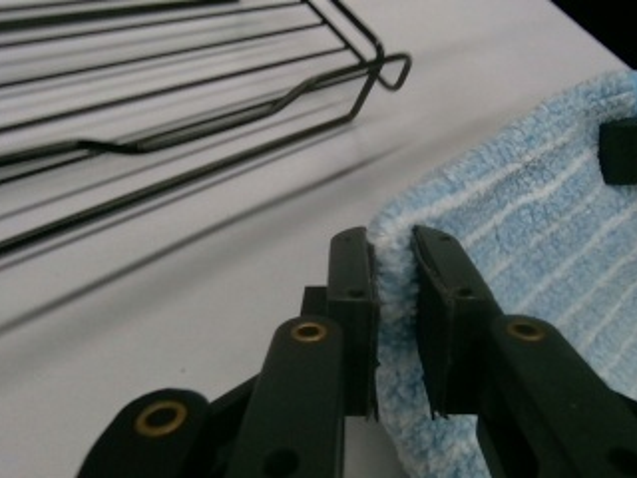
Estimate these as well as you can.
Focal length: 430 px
Q1. How far back from the lens is the surface at (492,206)?
1. 4.2 in
2. 7.6 in
3. 2.3 in
4. 1.3 in
A1. 1.

Q2. farther from camera: the surface at (295,148) or the surface at (16,138)?
1. the surface at (295,148)
2. the surface at (16,138)
A2. 1.

Q3. what depth is the surface at (186,363) at
1. 3.3 in
2. 5.7 in
A3. 2.

Q4. From the camera's viewpoint, is the surface at (186,319) closer in than the surface at (395,80)?
1. No
2. Yes
A4. 2.

